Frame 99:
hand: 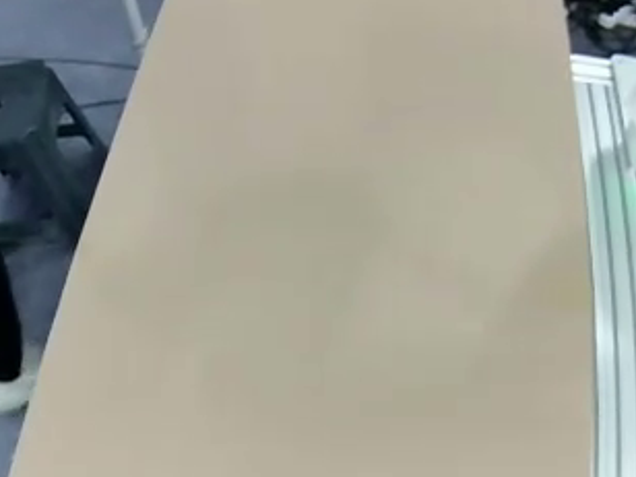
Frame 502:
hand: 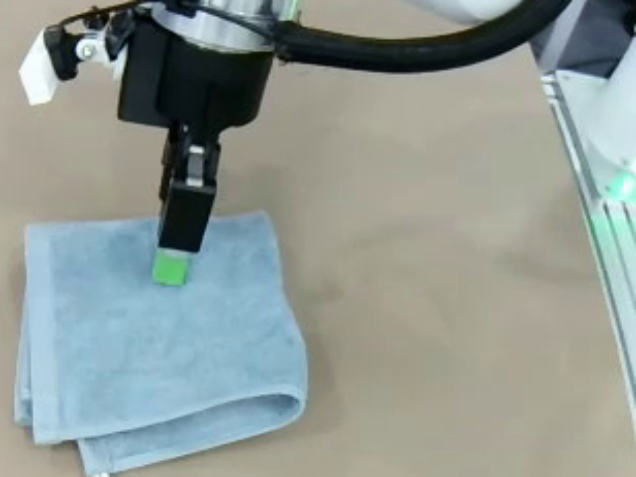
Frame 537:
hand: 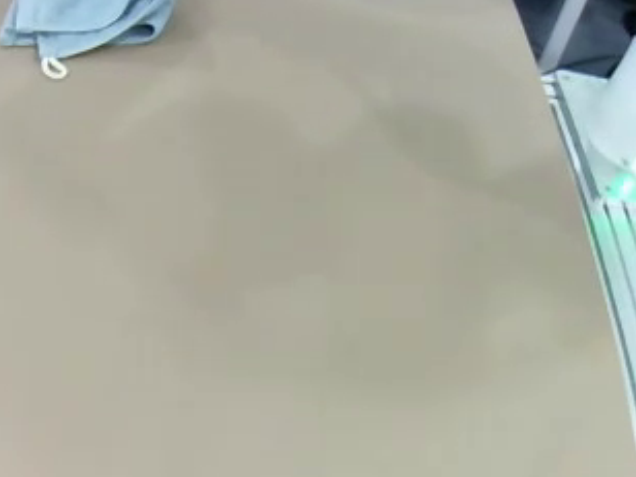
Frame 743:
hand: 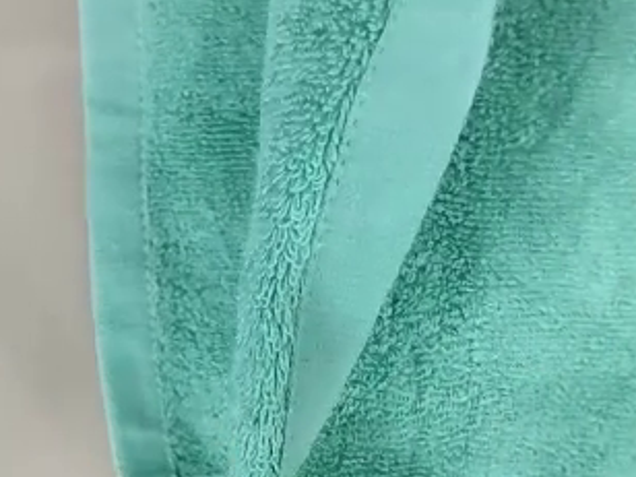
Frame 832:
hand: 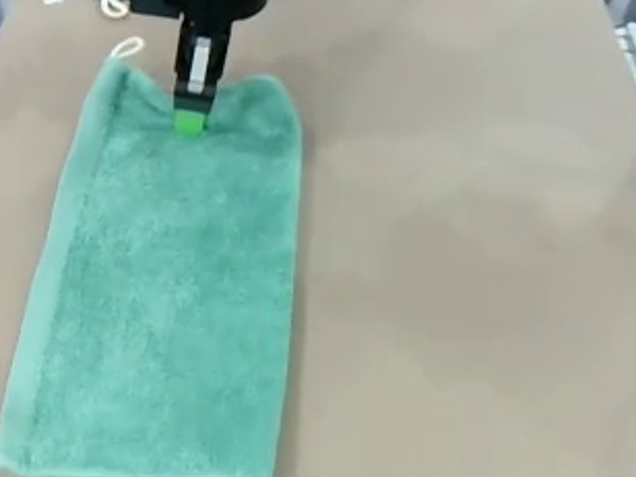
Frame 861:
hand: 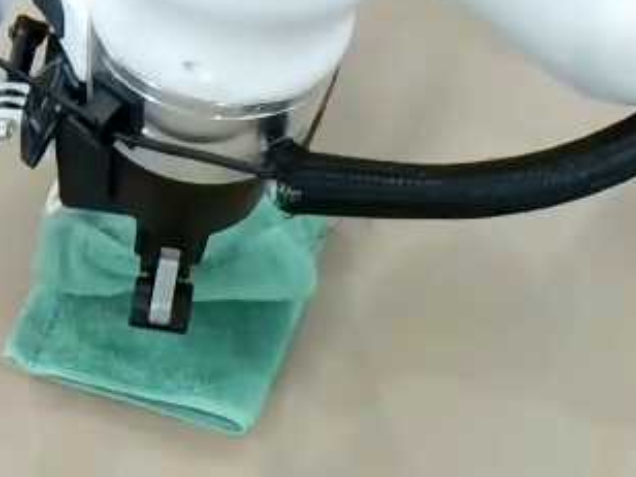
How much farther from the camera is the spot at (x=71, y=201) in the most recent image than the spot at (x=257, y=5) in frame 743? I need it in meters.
0.128 meters
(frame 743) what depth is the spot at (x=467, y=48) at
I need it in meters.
~0.167 meters
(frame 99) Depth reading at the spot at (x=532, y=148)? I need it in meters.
~0.921 meters
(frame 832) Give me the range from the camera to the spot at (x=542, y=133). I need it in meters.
~0.608 meters
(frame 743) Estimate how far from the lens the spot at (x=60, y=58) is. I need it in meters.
~0.191 meters
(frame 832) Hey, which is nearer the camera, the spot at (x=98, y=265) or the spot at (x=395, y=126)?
the spot at (x=98, y=265)
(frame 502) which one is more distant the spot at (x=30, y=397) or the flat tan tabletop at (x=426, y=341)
the flat tan tabletop at (x=426, y=341)
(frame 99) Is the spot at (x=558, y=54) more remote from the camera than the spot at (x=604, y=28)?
no
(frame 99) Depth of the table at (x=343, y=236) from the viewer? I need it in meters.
~0.859 meters
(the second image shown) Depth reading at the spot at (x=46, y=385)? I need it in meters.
~0.464 meters
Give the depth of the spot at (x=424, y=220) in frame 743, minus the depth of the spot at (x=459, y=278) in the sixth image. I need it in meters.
-0.334 meters
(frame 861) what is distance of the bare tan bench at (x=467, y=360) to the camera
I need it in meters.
~0.480 meters
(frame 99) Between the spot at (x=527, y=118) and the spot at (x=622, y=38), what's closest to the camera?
the spot at (x=527, y=118)
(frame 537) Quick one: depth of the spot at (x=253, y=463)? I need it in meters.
~0.470 meters
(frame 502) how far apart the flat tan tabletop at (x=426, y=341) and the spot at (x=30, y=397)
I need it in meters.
~0.286 meters
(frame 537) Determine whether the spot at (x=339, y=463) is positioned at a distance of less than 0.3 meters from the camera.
no
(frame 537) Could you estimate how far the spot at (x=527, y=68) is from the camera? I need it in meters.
~0.792 meters
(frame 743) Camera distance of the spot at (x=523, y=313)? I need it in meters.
~0.188 meters
